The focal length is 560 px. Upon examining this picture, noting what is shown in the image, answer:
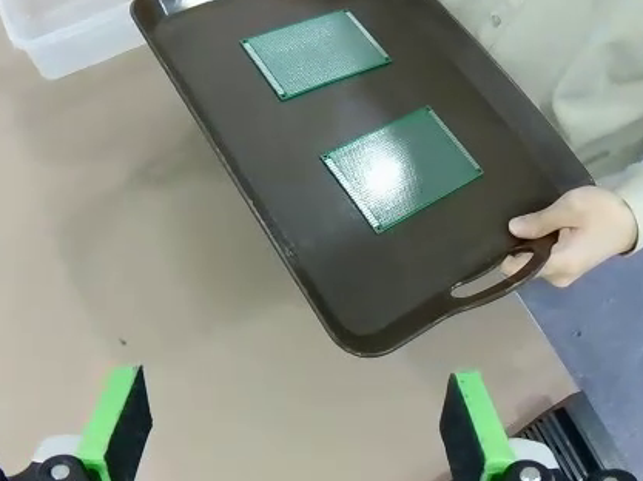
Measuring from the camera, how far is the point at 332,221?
0.429 metres

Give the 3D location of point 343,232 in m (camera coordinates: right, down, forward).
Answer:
(0.017, -0.006, 0.427)

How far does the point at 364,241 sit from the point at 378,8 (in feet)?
0.860

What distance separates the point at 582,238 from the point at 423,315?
5.71 inches

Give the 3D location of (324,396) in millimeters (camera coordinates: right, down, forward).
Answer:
(4, 160, 556)

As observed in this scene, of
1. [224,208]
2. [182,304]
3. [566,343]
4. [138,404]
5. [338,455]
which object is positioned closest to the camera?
[138,404]

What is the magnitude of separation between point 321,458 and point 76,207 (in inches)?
15.42

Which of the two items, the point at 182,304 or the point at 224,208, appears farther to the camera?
the point at 224,208

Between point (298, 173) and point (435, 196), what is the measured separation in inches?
4.50

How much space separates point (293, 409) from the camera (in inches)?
21.54

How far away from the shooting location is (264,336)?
0.573 m

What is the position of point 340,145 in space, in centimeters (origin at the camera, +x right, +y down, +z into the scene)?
(1.6, -7.9, 45.8)

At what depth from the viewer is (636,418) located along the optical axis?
1.450m

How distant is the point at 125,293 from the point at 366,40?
0.362m

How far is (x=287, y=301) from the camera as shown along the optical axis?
1.939 feet

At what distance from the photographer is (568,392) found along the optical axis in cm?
58.5

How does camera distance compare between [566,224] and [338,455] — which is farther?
[338,455]

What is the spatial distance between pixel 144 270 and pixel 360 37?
333mm

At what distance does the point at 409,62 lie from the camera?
510 millimetres

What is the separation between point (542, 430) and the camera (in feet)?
1.780

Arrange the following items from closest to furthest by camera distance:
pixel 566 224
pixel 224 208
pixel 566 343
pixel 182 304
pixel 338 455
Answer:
pixel 566 224 → pixel 338 455 → pixel 182 304 → pixel 224 208 → pixel 566 343

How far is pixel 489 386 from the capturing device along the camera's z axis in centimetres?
57.9

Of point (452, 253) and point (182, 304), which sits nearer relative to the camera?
point (452, 253)
